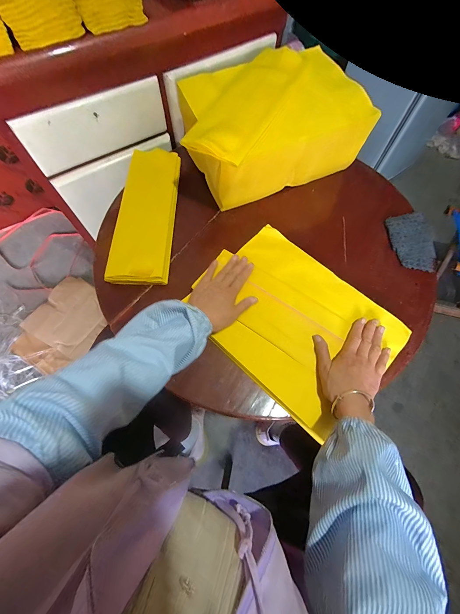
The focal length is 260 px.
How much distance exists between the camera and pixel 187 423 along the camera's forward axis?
0.72 metres

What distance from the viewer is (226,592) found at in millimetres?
205

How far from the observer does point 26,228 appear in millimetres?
1275

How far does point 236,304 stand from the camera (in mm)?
484

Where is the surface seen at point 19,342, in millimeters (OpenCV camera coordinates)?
(-770, 129, 942)

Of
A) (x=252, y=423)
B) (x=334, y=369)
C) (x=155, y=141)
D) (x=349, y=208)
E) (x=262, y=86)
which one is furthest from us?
(x=252, y=423)

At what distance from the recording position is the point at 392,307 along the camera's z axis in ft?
1.79

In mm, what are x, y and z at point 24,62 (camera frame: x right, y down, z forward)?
(-373, -444, 468)

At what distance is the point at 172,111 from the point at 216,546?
2.897 feet

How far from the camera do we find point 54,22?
45.4 centimetres

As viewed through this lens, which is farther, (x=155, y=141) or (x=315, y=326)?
(x=155, y=141)

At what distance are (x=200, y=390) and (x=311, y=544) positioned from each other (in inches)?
10.05

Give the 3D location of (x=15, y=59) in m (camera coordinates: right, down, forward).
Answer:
(-0.382, -0.442, 0.460)

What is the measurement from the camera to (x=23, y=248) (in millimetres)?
1309

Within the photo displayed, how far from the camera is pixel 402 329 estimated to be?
491 mm

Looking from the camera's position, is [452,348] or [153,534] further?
[452,348]

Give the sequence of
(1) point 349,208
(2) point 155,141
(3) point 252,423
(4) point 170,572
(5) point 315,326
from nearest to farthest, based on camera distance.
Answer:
(4) point 170,572 → (5) point 315,326 → (1) point 349,208 → (2) point 155,141 → (3) point 252,423

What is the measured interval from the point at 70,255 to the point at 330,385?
47.28 inches

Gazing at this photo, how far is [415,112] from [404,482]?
130.9 cm

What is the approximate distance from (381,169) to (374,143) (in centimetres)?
13.7

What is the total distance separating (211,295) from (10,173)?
1.19 metres

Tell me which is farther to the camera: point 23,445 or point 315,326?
point 315,326

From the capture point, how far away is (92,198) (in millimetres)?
756
